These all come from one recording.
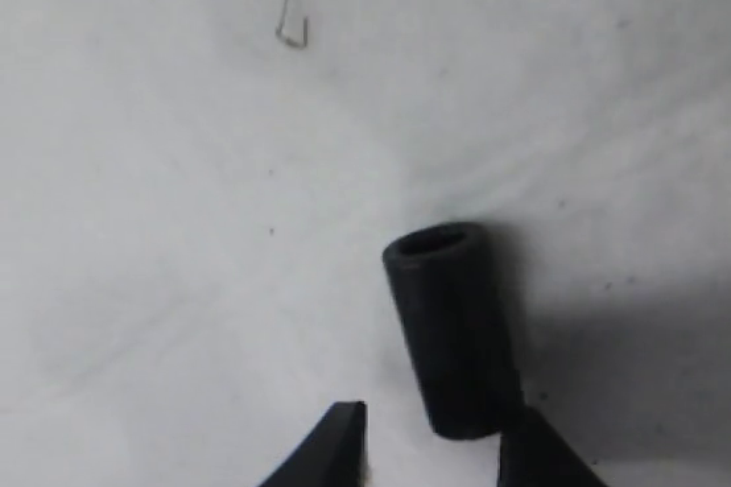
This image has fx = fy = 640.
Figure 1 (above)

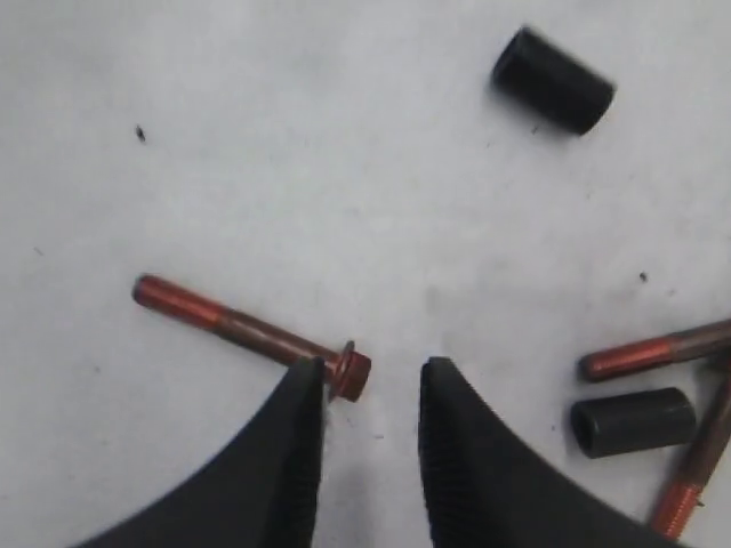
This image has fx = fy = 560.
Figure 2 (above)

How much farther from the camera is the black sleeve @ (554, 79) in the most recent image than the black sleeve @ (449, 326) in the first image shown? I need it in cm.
5.9 centimeters
